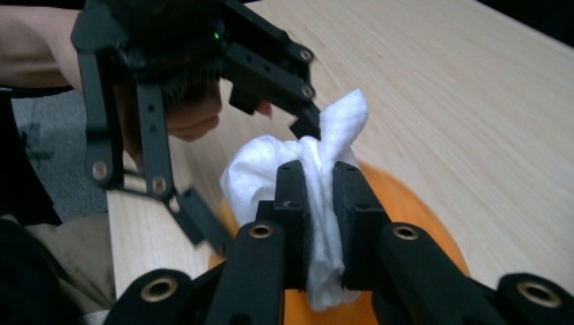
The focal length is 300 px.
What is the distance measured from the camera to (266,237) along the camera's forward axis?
0.06m

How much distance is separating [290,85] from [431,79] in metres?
0.28

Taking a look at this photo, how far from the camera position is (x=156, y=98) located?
5.11 inches

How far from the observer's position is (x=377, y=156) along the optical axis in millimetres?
279

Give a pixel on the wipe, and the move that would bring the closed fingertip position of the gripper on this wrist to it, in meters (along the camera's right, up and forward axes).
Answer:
(271,168), offset (-0.013, 0.005, -0.024)

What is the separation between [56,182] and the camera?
1070mm

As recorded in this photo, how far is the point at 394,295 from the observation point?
62mm

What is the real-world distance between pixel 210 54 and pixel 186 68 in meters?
0.01

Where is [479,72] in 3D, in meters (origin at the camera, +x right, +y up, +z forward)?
(0.243, 0.113, 0.367)

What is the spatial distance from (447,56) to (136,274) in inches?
16.91

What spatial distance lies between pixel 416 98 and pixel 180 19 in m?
0.28

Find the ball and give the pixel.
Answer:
[406,209]

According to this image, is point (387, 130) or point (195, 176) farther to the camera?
point (387, 130)

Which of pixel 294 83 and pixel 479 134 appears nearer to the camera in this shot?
pixel 294 83

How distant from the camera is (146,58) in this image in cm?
12.9

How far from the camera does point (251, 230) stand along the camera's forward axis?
0.218ft

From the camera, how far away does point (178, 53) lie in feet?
0.44

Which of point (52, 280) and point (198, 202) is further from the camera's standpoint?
point (52, 280)

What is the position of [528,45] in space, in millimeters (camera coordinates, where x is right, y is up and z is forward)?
(338, 164, 408)
